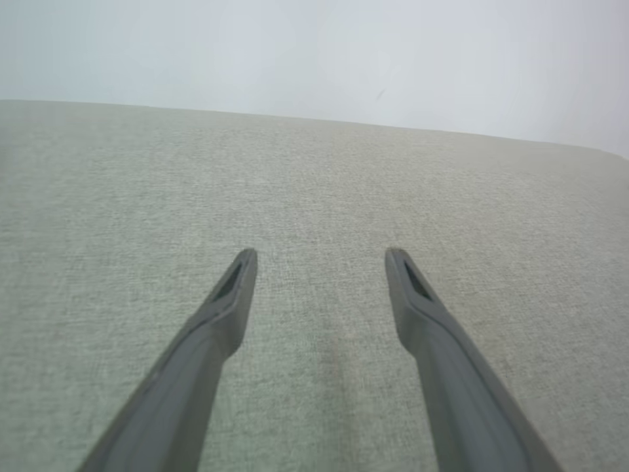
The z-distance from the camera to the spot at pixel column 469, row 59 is 537 mm.
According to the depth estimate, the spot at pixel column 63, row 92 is 435 mm from the camera.
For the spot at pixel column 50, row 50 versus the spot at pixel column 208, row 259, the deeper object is the spot at pixel column 50, row 50.
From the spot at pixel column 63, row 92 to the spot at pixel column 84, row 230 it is 414 mm.
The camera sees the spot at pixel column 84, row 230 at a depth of 162 mm.
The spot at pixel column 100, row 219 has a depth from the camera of 171 mm.
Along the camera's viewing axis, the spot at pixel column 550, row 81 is 595 mm out.
